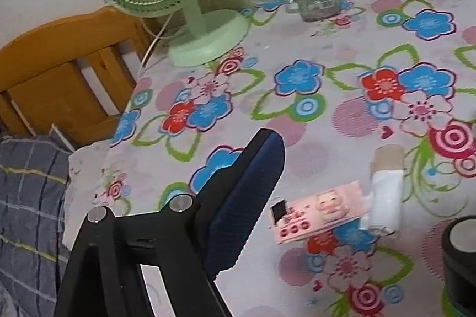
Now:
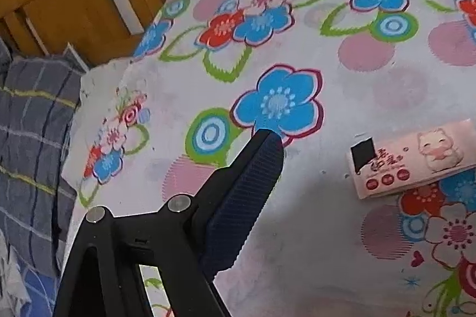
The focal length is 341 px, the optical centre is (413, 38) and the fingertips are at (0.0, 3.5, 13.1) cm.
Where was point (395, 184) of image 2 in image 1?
[299, 232]
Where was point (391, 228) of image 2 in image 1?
[300, 264]
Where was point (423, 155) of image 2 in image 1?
[319, 210]
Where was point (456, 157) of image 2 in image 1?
[344, 211]
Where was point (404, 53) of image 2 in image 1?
[312, 130]
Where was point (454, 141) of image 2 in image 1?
[343, 199]
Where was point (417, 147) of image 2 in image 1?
[315, 205]
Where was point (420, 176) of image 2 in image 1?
[317, 225]
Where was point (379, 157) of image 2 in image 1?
[288, 213]
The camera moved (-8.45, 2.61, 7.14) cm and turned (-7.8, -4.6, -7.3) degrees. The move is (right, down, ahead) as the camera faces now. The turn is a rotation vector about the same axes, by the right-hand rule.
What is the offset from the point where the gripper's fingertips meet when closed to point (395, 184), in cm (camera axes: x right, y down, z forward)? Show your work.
In image 1: (299, 232)
Lens distortion: too large to triangulate
Depth by eye ≈ 20.5 cm
Right of the camera ≈ -1.2 cm
Down from the camera ≈ 9.4 cm
From the fingertips = (right, down, depth) − fingertips = (-1.2, 9.4, 20.5) − (0.0, 3.5, 13.1) = (-1.2, 5.9, 7.4) cm
Between the fingers? no
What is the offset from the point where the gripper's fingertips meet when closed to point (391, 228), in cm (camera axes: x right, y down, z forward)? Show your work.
In image 1: (300, 264)
Lens distortion: too large to triangulate
Depth by eye ≈ 19.0 cm
Right of the camera ≈ -1.3 cm
Down from the camera ≈ 11.9 cm
From the fingertips = (right, down, depth) − fingertips = (-1.3, 11.9, 19.0) − (0.0, 3.5, 13.1) = (-1.3, 8.4, 5.9) cm
Between the fingers? no
